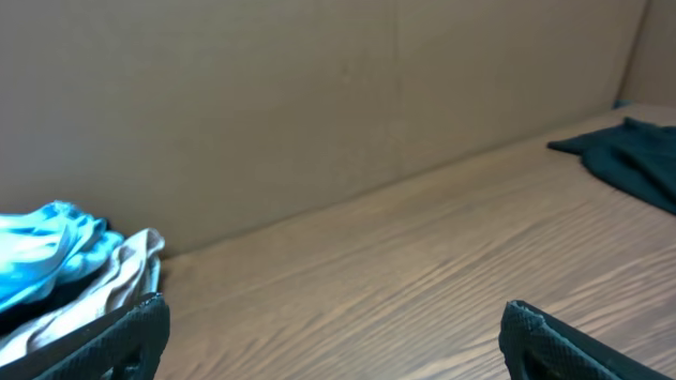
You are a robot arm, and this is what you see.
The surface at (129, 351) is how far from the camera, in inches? 3 in
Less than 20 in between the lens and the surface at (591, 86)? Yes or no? no
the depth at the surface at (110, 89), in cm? 46 cm
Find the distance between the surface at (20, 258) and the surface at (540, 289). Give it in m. 0.54 m
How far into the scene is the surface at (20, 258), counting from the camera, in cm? 33 cm
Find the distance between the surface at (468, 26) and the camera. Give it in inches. 24 in
